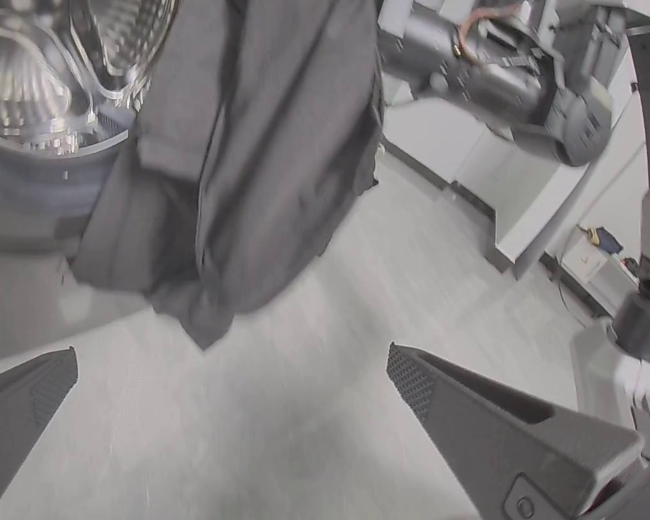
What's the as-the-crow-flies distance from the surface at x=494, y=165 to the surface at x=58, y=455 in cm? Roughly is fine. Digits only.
288

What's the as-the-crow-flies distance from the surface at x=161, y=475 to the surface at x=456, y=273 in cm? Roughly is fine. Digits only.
134

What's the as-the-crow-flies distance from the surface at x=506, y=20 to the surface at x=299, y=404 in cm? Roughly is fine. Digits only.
63

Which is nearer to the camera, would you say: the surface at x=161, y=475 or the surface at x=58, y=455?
surface at x=58, y=455

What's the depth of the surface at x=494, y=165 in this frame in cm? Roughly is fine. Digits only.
247

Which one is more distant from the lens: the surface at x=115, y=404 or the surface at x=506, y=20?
surface at x=115, y=404

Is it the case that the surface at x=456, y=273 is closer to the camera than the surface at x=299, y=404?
No.

